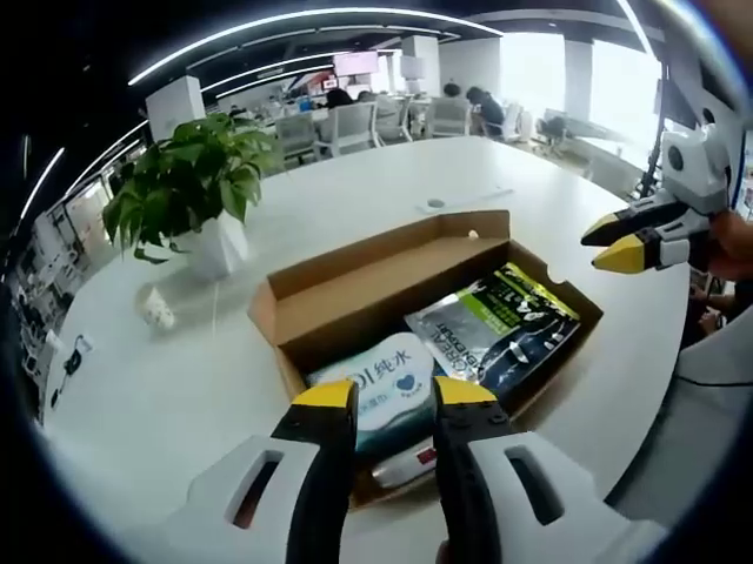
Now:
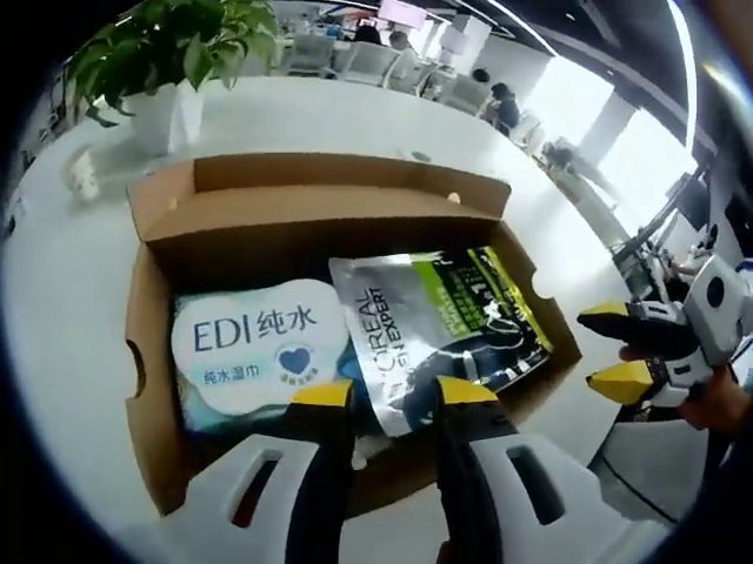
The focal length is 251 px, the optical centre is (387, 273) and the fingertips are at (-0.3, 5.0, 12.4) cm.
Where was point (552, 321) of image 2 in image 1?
[572, 296]
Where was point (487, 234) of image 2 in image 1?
[505, 253]
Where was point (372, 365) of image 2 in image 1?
[452, 369]
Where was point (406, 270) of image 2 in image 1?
[457, 305]
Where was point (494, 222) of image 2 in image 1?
[507, 243]
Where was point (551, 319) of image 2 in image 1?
[570, 295]
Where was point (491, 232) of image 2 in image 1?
[507, 250]
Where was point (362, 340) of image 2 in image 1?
[442, 357]
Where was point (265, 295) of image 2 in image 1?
[373, 352]
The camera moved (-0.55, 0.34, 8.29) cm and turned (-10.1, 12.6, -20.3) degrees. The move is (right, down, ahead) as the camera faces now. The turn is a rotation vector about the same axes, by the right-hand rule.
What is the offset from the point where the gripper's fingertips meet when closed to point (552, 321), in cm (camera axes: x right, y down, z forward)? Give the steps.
Same point in image 1: (572, 296)
Lens distortion: too large to triangulate
Estimated depth ≈ 17.8 cm
Right of the camera ≈ 14.2 cm
Down from the camera ≈ 4.1 cm
From the fingertips = (right, down, depth) - fingertips = (14.2, 4.1, 17.8) - (-0.3, 5.0, 12.4) = (14.5, -0.9, 5.4) cm
Between the fingers? no
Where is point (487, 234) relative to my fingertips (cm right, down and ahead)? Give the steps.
Same point in image 1: (505, 253)
Lens distortion: too large to triangulate
Estimated depth ≈ 23.0 cm
Right of the camera ≈ 9.9 cm
Down from the camera ≈ -3.9 cm
From the fingertips = (right, down, depth) - fingertips = (9.9, -3.9, 23.0) - (-0.3, 5.0, 12.4) = (10.2, -8.9, 10.6) cm
Between the fingers? no
